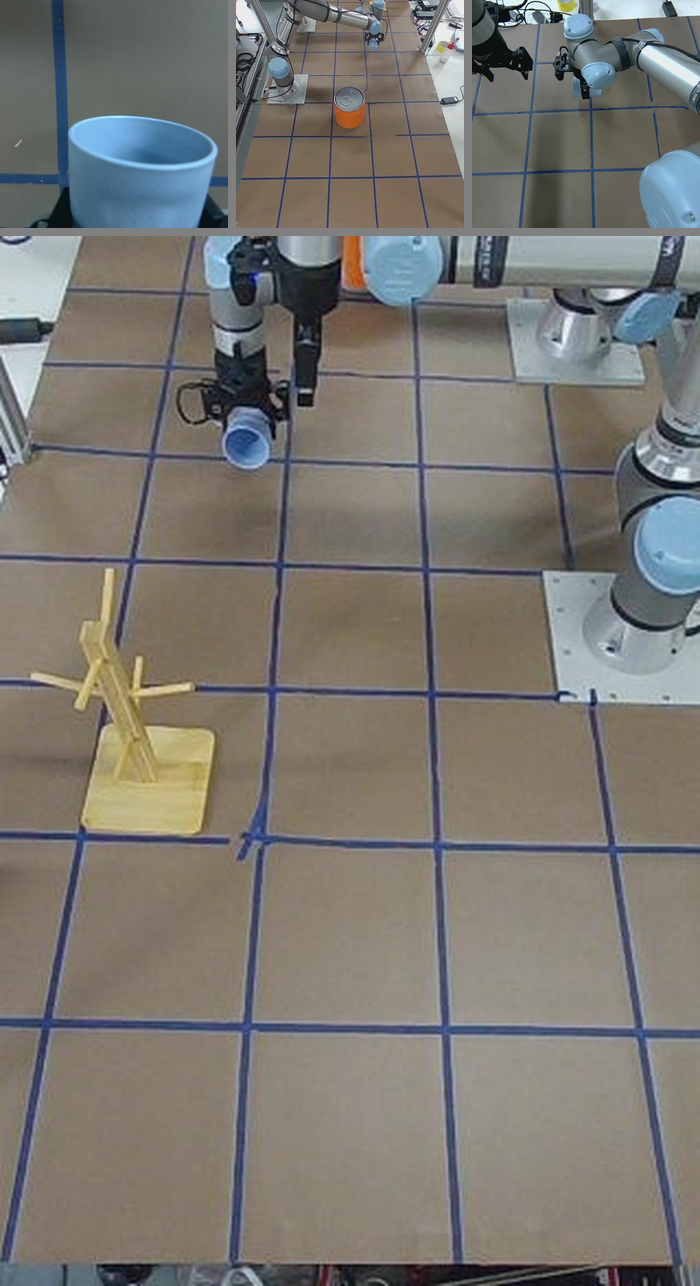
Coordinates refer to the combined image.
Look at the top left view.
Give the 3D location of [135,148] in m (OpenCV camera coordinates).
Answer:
(0.019, 0.030, 0.190)

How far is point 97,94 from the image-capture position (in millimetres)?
195

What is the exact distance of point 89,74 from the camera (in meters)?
0.19

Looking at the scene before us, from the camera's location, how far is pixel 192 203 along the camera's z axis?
0.13 meters

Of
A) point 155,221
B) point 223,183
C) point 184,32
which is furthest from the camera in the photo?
point 223,183

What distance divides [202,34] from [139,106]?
0.265 feet

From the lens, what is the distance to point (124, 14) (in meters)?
0.18

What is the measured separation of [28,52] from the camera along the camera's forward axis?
0.619ft

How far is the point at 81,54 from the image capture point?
18.9 cm

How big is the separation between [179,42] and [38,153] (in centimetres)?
15.9

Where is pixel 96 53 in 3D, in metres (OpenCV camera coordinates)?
(-0.015, -0.052, 0.190)

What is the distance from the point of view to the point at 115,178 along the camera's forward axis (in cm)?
11.6

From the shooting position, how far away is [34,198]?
209 mm

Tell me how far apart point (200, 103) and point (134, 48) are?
7.6 cm

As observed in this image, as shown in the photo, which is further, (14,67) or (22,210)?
(22,210)

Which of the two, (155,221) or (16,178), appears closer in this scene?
(155,221)

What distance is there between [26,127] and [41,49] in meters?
0.07

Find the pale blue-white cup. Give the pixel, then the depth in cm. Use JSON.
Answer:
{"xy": [142, 181], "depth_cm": 11.7}
